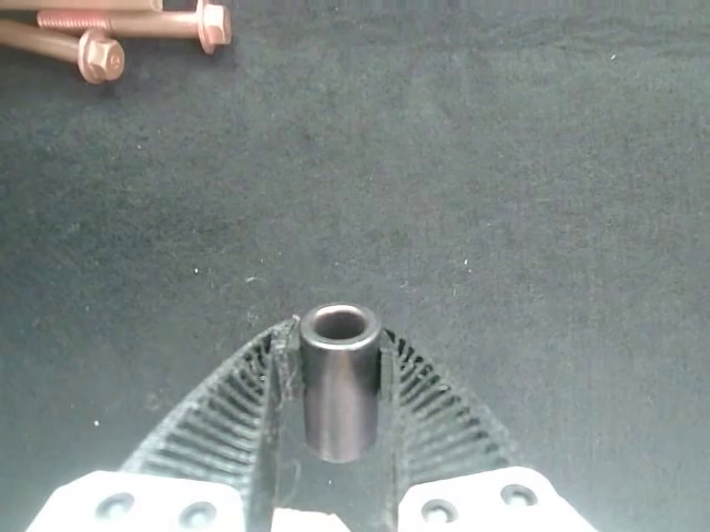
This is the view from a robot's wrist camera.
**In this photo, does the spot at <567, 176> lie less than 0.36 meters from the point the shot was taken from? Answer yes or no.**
Yes.

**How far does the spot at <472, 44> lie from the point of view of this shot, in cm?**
Somewhere near 23.3 centimeters.

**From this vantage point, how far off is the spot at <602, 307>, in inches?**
About 9.1 inches from the camera.

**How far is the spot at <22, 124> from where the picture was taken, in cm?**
The camera is 21.0 centimeters from the spot at <22, 124>.

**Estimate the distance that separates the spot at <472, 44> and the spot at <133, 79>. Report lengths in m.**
It comes to 0.151 meters.

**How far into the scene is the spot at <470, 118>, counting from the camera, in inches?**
I'd say 9.1 inches.

